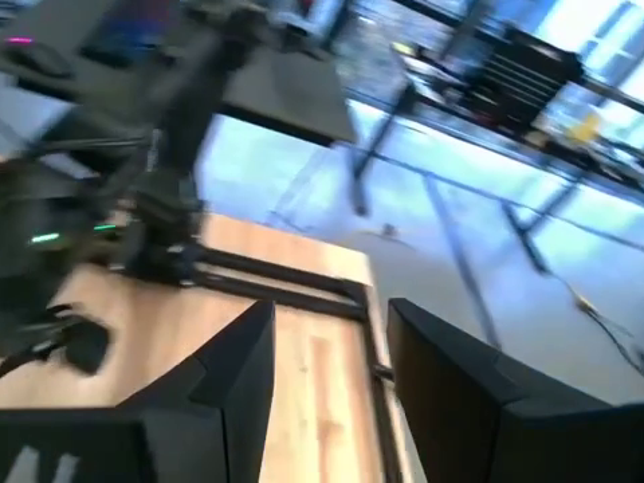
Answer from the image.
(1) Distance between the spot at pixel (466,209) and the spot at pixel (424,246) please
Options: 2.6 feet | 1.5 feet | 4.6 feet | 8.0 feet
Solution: 2.6 feet
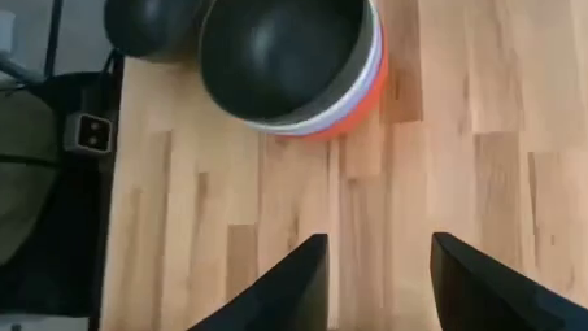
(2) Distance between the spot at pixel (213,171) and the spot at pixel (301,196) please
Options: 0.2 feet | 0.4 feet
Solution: 0.4 feet
